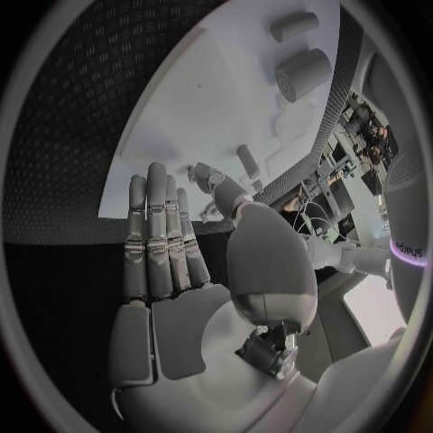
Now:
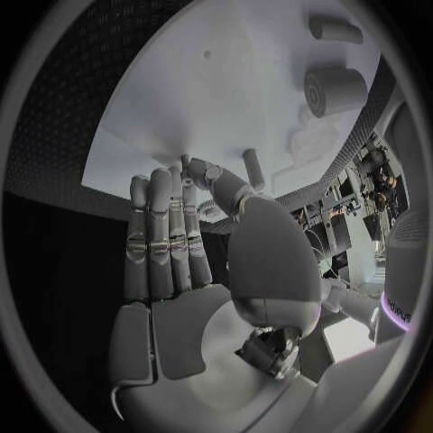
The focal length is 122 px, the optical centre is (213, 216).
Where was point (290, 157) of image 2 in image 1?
[277, 140]
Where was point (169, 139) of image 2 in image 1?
[174, 155]
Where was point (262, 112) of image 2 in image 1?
[246, 112]
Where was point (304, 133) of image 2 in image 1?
[285, 117]
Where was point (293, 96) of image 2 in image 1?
[269, 90]
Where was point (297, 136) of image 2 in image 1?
[279, 121]
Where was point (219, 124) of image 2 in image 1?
[214, 133]
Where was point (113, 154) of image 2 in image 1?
[125, 181]
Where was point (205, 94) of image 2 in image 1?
[199, 112]
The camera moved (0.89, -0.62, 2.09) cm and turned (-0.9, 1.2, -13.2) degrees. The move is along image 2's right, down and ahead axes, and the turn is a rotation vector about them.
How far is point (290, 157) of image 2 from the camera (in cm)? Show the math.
Same point in image 1: (277, 140)
Lens distortion: too large to triangulate
Depth by eye ≈ 16.6 cm
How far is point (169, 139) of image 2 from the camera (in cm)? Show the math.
Same point in image 1: (174, 155)
Lens distortion: too large to triangulate
Depth by eye ≈ 9.5 cm
